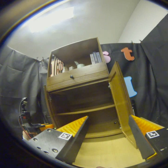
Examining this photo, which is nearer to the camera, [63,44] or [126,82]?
[126,82]

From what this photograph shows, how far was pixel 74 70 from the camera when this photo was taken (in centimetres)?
59.4

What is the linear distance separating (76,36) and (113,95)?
224.4 centimetres

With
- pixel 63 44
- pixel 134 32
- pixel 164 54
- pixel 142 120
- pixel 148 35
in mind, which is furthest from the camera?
pixel 63 44

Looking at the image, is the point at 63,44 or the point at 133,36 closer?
the point at 133,36

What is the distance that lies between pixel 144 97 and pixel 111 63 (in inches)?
27.60

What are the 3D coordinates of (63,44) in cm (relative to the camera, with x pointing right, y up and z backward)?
(-77.4, 142.2, -205.8)

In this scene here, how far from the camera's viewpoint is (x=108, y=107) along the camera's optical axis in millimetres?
491

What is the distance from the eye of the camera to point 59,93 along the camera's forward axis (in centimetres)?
66.7

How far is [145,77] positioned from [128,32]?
1596 mm

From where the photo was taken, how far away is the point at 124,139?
34.7 centimetres

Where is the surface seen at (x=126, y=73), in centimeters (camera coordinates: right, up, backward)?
(56.4, 16.0, -88.1)

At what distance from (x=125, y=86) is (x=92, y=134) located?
0.62 m

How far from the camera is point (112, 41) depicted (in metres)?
2.17

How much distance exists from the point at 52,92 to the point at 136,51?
1.33 meters

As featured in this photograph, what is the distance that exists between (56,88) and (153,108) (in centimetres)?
119.0

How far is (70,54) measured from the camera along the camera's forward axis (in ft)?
3.04

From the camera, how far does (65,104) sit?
831mm

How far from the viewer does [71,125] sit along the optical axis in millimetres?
113

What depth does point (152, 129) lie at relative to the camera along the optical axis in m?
0.05

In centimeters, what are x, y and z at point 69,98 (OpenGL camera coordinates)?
(-18.6, -19.2, -90.4)

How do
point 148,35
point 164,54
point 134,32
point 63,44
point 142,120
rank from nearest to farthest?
point 142,120, point 164,54, point 148,35, point 134,32, point 63,44
